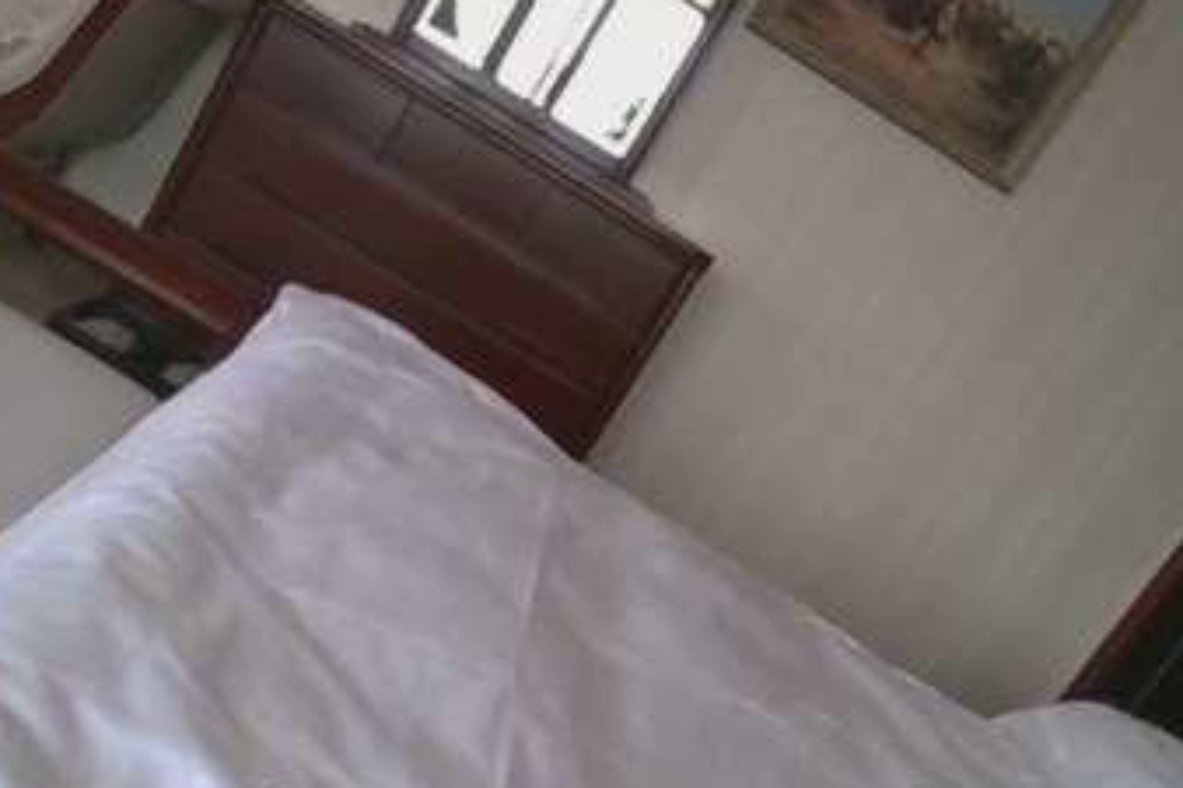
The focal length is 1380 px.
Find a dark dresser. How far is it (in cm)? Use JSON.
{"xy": [341, 166], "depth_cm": 307.6}
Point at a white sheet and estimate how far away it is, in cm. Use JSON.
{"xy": [341, 593], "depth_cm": 96.5}
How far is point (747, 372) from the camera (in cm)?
366.2
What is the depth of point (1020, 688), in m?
3.875
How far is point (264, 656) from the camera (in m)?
0.817
